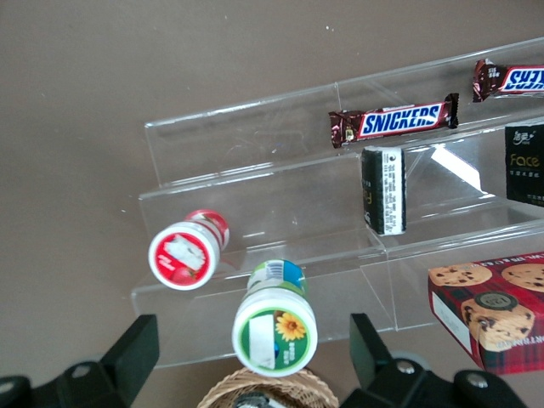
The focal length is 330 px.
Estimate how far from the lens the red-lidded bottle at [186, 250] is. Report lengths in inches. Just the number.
10.3
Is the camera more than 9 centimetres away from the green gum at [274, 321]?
Yes
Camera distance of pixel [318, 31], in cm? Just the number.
39.0
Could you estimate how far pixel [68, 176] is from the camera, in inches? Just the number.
16.8
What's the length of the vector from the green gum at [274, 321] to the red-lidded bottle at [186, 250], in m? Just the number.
0.098
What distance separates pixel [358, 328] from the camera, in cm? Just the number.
12.3
